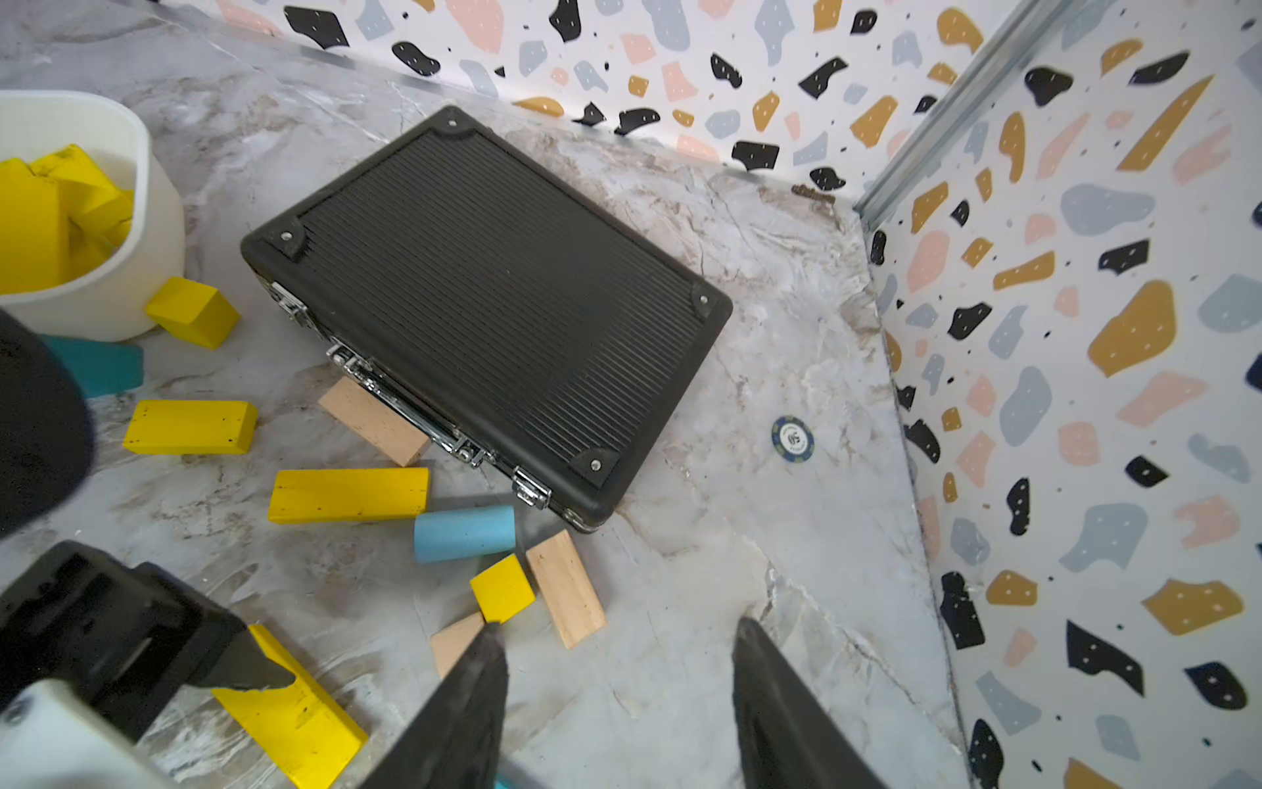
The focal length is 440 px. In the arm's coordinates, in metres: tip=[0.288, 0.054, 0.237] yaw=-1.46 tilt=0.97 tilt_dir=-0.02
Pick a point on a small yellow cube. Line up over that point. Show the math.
Small yellow cube: pixel (503, 586)
Going straight down, the gripper lands at: (557, 646)
Gap right in the image ≈ -0.037 m
Gap up in the image ≈ 0.029 m
Image right, in the arm's axes = (cos(yaw), sin(yaw)) = (cos(-1.46), sin(-1.46)) = (0.111, -0.994)
Image up, in the arm's axes = (-sin(yaw), cos(yaw)) = (0.994, 0.111)
Move = gap right · image right + gap up · image up = -0.037 · (0.111, -0.994) + 0.029 · (0.994, 0.111) = (0.025, 0.040) m
Goal = tip + move = (0.288, 0.054) + (0.025, 0.040) = (0.313, 0.094) m
Length of the move = √(0.025² + 0.040²) = 0.047 m
Lined up before moving (within 0.02 m)? 0.047 ≥ 0.02, so no
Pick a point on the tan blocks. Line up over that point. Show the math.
Tan blocks: pixel (567, 594)
Going straight down, the gripper lands at: (557, 646)
Gap right in the image ≈ 0.002 m
Gap up in the image ≈ 0.027 m
Image right, in the arm's axes = (cos(yaw), sin(yaw)) = (cos(-1.46), sin(-1.46)) = (0.111, -0.994)
Image up, in the arm's axes = (-sin(yaw), cos(yaw)) = (0.994, 0.111)
Move = gap right · image right + gap up · image up = 0.002 · (0.111, -0.994) + 0.027 · (0.994, 0.111) = (0.027, 0.001) m
Goal = tip + move = (0.288, 0.054) + (0.027, 0.001) = (0.315, 0.055) m
Length of the move = √(0.027² + 0.001²) = 0.027 m
Lined up before moving (within 0.02 m)? 0.027 ≥ 0.02, so no
